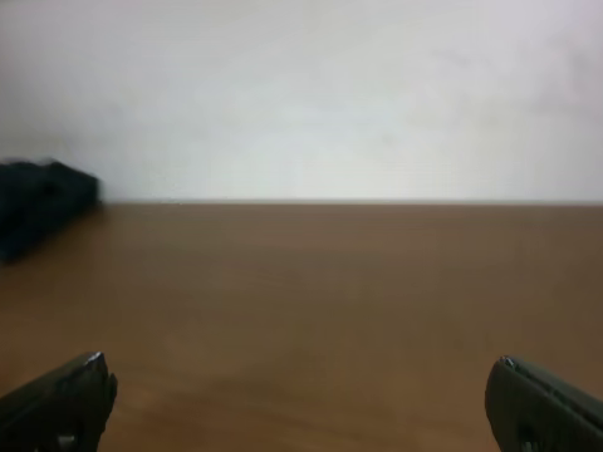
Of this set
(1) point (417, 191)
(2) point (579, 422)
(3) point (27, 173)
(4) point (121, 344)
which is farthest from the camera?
(3) point (27, 173)

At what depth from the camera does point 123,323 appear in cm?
42.5

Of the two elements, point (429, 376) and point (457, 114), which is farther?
point (457, 114)

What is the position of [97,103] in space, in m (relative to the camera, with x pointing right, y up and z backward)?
(-0.350, 0.210, -0.692)

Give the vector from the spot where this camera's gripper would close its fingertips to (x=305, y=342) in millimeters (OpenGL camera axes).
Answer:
(5, -70, -273)

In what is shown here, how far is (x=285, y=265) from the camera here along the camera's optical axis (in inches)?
19.30

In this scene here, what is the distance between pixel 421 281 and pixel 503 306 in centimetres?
8.1

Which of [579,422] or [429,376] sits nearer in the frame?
[579,422]

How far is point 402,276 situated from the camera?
1.447 feet

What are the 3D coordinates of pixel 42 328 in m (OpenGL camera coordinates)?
(-0.278, -0.110, -0.432)

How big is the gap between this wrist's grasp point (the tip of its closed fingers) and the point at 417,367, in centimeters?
26.2

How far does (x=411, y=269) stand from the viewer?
0.451 metres

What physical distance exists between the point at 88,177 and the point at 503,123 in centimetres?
70.2

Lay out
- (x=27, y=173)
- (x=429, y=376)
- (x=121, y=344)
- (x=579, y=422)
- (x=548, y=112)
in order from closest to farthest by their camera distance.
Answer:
(x=579, y=422)
(x=429, y=376)
(x=121, y=344)
(x=548, y=112)
(x=27, y=173)

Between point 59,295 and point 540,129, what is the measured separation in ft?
2.090

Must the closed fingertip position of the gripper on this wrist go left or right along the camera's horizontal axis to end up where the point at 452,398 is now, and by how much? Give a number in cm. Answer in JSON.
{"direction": "right", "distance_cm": 11.1}

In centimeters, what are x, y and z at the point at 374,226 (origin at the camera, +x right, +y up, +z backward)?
(9.9, -0.1, -55.0)

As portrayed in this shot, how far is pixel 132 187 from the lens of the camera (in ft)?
2.482

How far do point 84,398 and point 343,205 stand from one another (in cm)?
55.6

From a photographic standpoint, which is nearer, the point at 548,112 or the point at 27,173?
the point at 548,112

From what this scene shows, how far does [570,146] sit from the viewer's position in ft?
1.719

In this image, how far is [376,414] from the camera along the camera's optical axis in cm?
29.2

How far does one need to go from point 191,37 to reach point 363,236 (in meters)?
0.384

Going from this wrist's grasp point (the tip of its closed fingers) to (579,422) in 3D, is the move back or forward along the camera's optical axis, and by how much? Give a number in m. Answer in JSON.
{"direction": "back", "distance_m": 0.029}

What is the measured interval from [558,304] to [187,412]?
0.336 meters

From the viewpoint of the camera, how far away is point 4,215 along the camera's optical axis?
0.586 metres

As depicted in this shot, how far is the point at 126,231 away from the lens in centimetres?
63.3
